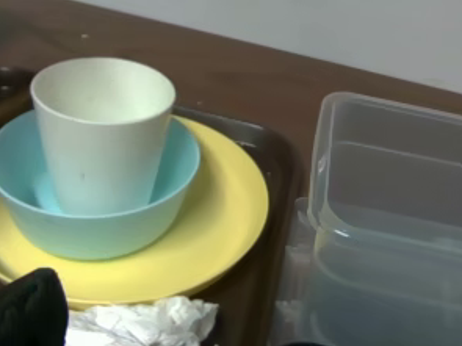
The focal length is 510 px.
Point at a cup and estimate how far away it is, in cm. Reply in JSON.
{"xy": [102, 97], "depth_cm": 30.5}
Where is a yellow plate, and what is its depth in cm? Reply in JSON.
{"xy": [173, 268], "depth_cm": 29.0}
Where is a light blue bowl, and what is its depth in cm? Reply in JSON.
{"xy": [75, 237], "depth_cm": 27.5}
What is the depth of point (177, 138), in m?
0.328
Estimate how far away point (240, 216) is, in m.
0.329
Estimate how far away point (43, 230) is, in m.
0.275
